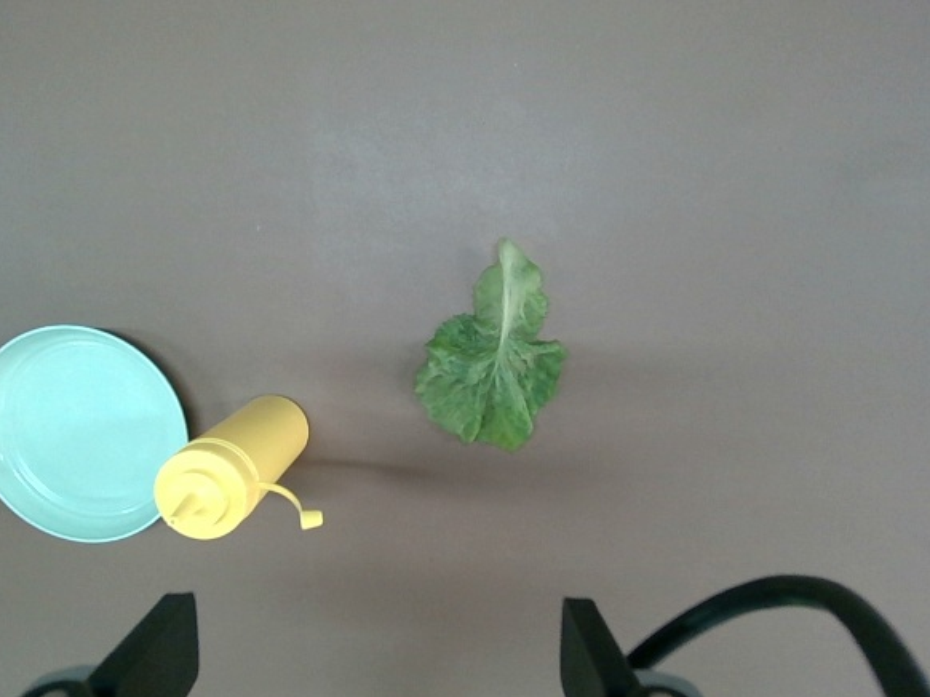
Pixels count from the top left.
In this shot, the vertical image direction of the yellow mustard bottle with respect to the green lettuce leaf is down.
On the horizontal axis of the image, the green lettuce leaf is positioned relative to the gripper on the right.
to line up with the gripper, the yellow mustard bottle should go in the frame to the right.
